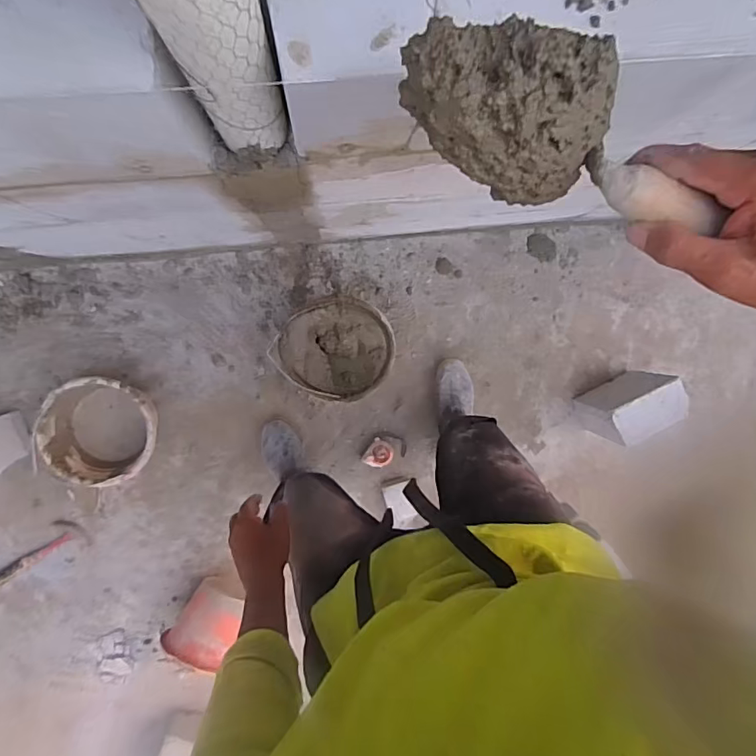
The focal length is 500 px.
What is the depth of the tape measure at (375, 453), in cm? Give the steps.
Edges: (386, 440), (372, 467)
Real span ~ 8.1 cm
Span in pixels = sqrt((386 - 372)**2 + (467 - 440)**2) = 30 px
Distance from the camera = focal length * real span / span in pixels = 500 * 8.1 / 30 = 135.0 cm
